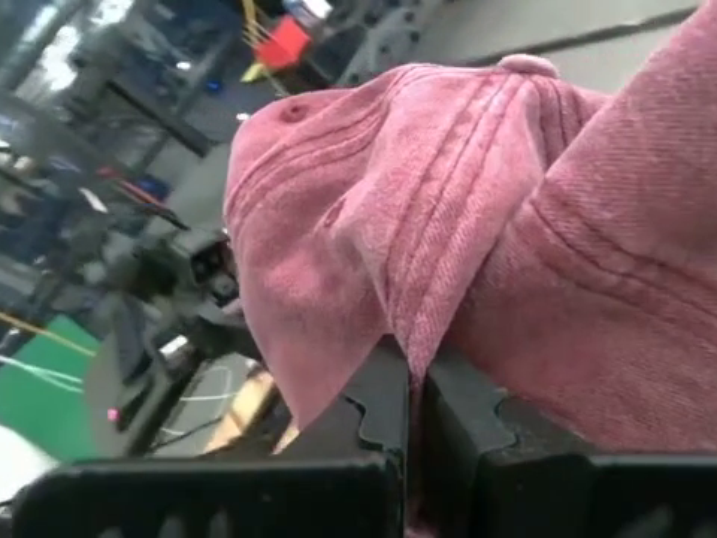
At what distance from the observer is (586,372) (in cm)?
9.9

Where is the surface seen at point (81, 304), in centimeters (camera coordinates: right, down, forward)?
(-194.1, 24.6, 341.0)

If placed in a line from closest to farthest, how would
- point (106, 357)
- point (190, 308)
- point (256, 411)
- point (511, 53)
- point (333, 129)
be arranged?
point (333, 129), point (190, 308), point (256, 411), point (106, 357), point (511, 53)

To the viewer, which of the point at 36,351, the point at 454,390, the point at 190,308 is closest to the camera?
the point at 454,390

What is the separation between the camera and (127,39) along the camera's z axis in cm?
313.7

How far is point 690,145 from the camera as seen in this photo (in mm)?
86

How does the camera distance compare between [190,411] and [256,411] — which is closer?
[256,411]

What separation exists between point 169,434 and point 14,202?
287.1 centimetres

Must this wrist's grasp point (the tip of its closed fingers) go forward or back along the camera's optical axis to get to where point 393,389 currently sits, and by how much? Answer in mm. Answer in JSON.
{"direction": "back", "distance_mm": 33}

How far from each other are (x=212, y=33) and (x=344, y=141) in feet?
12.159

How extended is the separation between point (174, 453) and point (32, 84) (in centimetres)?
302.2

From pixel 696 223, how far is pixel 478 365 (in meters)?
0.050

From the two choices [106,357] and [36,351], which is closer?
[106,357]

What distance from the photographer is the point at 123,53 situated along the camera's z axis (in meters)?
3.147

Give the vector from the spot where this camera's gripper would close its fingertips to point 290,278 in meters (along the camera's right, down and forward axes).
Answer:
(-0.029, -0.016, 0.011)

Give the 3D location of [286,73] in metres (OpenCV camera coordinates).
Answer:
(-0.366, -0.987, 2.452)

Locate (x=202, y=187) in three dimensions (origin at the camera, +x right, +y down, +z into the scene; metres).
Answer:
(-0.413, -0.216, 1.291)

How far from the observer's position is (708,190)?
87 millimetres

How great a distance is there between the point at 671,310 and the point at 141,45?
3.719 metres

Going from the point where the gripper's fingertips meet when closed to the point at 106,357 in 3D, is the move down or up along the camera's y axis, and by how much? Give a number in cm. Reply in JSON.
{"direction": "down", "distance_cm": 22.8}

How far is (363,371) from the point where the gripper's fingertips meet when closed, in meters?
0.029

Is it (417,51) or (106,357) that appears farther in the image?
(417,51)

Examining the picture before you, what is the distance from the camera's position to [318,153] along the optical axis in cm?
12.4

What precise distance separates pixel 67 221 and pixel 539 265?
12.293ft

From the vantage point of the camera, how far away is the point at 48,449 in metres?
3.147

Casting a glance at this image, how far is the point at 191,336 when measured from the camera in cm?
47.2

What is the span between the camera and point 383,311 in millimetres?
105
